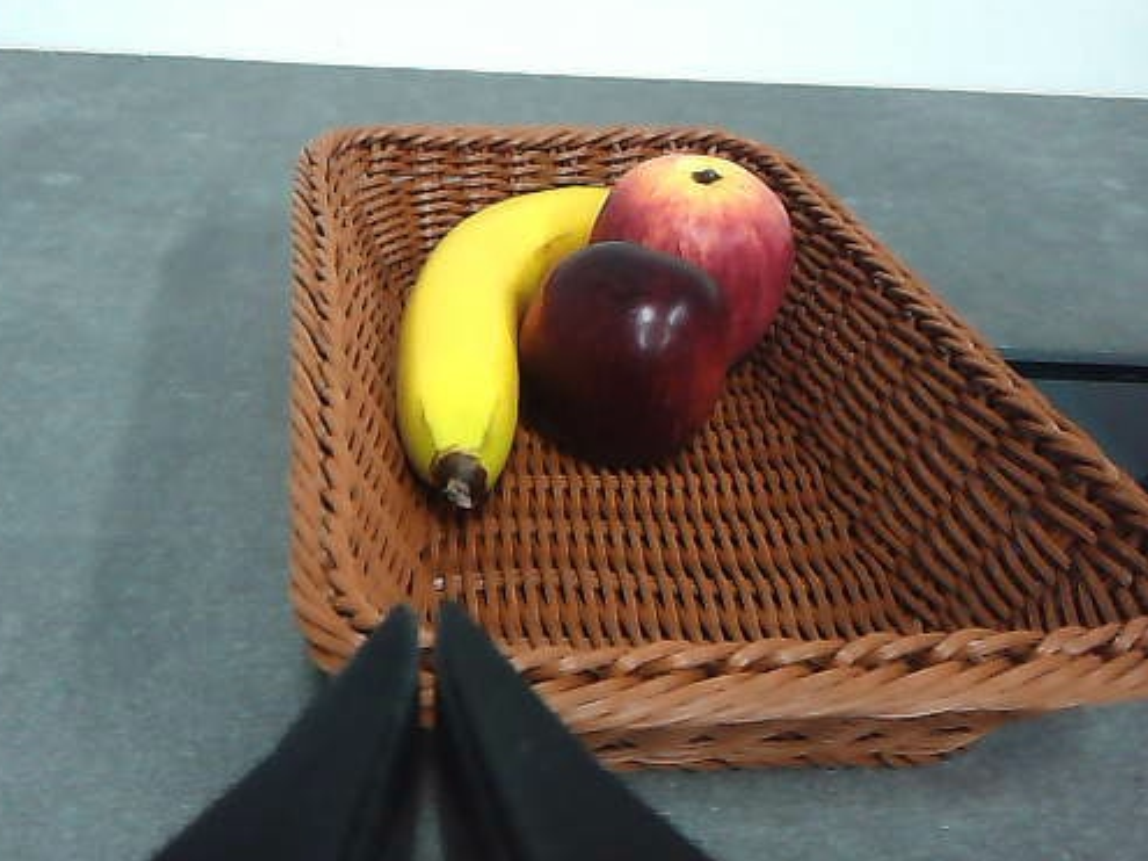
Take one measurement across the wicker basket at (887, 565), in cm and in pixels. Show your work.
Actual span ≈ 19.3 cm
Edge pixels: (293, 446), (1095, 446)
Apparent span = 1095 − 293 = 802 px
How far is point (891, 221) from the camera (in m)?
0.529
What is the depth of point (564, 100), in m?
0.661
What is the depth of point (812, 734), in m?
0.232
